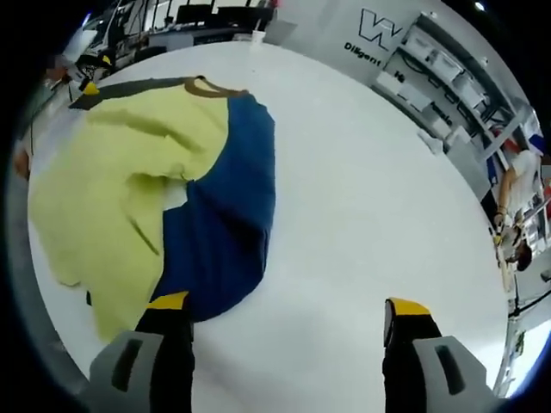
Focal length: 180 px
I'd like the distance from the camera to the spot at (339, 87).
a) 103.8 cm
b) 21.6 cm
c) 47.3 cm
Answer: c
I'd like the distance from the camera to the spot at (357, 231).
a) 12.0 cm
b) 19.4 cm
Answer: b
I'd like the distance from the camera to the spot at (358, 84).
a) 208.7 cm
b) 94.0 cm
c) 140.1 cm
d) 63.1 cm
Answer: d
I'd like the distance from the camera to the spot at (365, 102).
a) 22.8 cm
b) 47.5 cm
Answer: b
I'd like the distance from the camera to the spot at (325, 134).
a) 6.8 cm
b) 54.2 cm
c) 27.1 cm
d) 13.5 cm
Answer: c
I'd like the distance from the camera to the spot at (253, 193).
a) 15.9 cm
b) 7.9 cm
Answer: a
